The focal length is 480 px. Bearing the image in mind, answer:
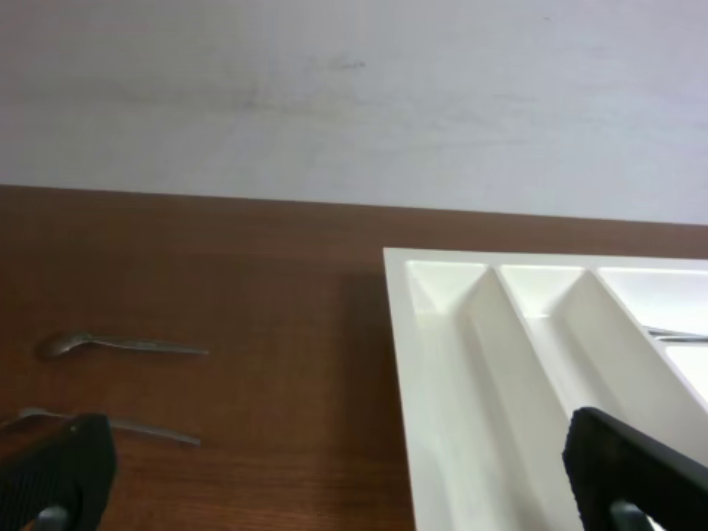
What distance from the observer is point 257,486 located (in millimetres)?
268

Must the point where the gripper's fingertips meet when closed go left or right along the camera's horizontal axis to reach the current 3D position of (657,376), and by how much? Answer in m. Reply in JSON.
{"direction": "right", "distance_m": 0.194}

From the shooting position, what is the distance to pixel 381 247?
0.53m

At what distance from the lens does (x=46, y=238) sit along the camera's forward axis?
51.3 cm

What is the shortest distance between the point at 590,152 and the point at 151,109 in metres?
0.54

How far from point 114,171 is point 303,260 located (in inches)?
12.47

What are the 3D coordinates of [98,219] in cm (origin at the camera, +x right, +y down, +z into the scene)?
(-30.6, -5.5, 56.3)

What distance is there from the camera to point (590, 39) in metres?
0.53

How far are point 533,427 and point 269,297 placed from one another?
244mm

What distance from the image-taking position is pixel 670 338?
40.7 cm

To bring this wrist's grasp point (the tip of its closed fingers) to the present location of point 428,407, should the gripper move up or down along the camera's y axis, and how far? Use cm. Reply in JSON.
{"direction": "down", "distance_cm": 4.0}

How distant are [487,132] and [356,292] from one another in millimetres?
279

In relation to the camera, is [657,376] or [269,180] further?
[269,180]

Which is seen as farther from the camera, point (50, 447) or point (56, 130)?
point (56, 130)

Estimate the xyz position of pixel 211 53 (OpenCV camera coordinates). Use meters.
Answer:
(-0.165, -0.245, 0.549)

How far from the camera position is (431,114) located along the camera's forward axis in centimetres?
57.3

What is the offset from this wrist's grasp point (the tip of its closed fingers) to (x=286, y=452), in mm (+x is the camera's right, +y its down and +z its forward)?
(-38, 79, 194)

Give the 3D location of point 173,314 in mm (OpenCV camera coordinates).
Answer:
(-154, 42, 403)

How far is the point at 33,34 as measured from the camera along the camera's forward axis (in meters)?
0.55

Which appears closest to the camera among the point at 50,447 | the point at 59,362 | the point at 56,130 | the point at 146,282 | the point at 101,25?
the point at 50,447

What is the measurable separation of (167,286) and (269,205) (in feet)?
0.68

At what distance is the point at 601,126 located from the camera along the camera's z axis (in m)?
0.57

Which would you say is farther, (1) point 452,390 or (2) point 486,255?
(2) point 486,255

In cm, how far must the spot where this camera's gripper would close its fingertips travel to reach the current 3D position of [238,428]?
23.1

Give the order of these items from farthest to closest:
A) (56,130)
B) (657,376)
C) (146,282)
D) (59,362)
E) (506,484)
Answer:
1. (56,130)
2. (146,282)
3. (59,362)
4. (657,376)
5. (506,484)

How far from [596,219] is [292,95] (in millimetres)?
416

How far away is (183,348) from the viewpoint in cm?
36.8
